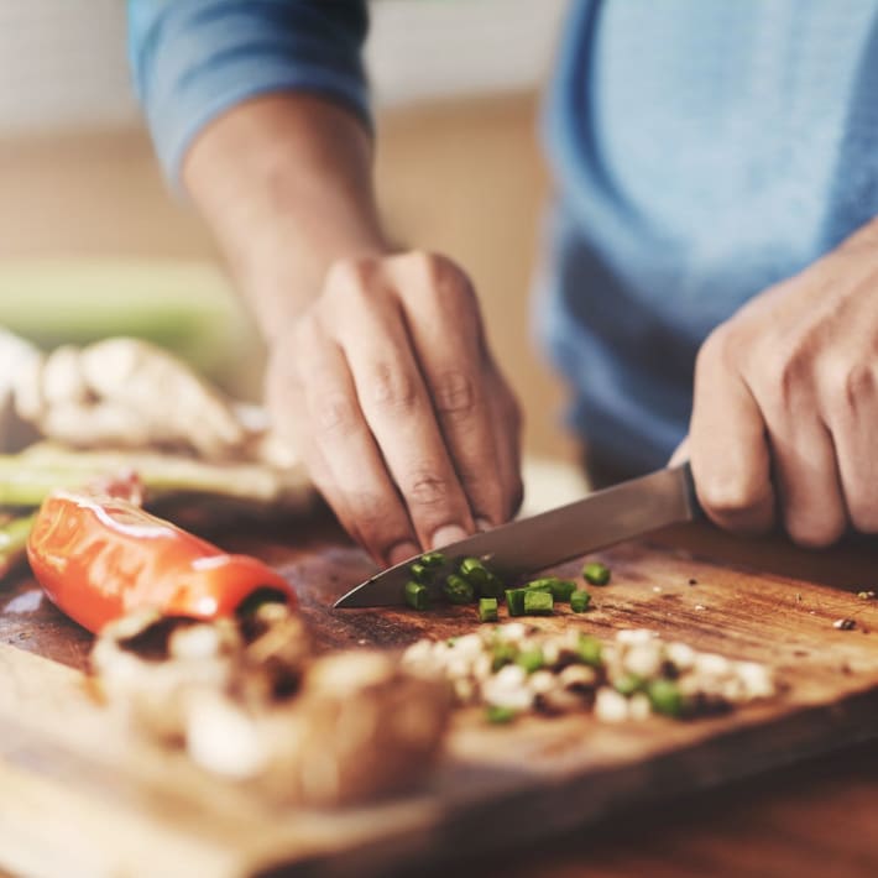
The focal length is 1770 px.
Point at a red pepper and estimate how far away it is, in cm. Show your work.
Position in the image: (134, 564)
Edge pixels: (30, 542), (294, 599)
Span in pixels = sqrt((294 - 30)^2 + (599 - 542)^2) = 270 px
True span: about 8.5 cm
Depth = focal length * true span / span in pixels = 1770 * 8.5 / 270 = 55.7 cm
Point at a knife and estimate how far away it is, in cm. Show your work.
Position in the image: (555, 532)
Edge pixels: (335, 604), (694, 490)
Span in pixels = sqrt((694 - 335)^2 + (604 - 490)^2) = 377 px
True span: about 12.9 cm
Depth = focal length * true span / span in pixels = 1770 * 12.9 / 377 = 60.6 cm
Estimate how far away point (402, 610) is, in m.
0.576
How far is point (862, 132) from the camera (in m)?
0.689
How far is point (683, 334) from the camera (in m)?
0.791
